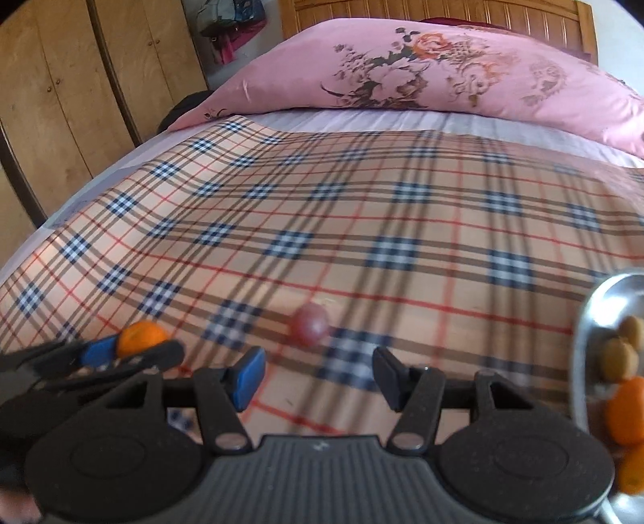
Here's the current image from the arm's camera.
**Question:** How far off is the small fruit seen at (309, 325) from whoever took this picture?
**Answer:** 20 cm

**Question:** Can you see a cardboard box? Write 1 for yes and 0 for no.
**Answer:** 0

